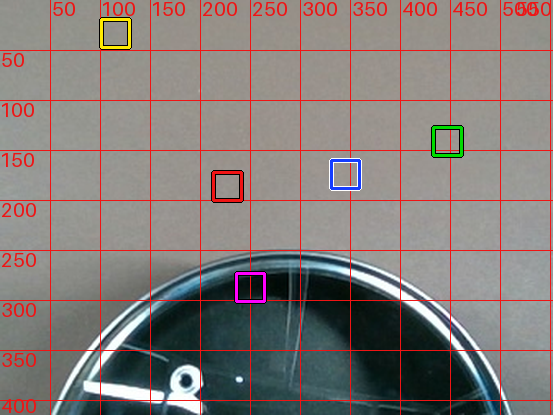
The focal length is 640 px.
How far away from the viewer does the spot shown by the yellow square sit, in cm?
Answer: 32.4
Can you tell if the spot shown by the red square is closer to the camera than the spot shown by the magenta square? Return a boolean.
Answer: false
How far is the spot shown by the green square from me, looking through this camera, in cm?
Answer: 32.9
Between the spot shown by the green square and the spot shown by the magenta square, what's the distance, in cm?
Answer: 14.5
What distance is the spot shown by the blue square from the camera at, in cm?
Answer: 32.1
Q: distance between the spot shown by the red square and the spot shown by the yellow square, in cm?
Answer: 9.4
